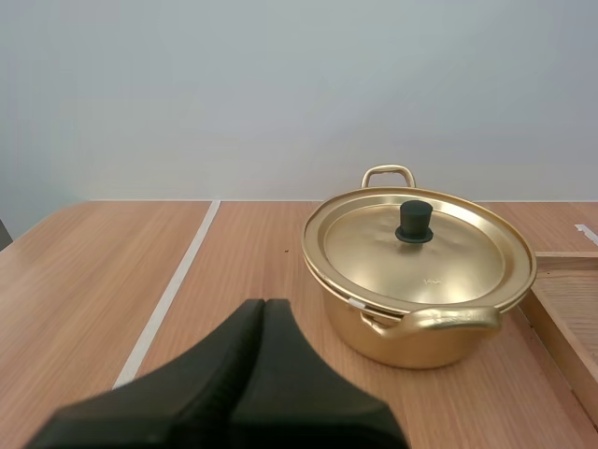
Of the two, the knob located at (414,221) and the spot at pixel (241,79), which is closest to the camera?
the knob located at (414,221)
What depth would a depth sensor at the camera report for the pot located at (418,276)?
0.242 m
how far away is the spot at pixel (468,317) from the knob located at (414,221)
0.094 m
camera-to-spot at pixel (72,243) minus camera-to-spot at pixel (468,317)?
0.233 m
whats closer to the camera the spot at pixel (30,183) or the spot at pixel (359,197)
the spot at pixel (359,197)
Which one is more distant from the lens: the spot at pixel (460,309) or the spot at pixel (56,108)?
the spot at pixel (56,108)
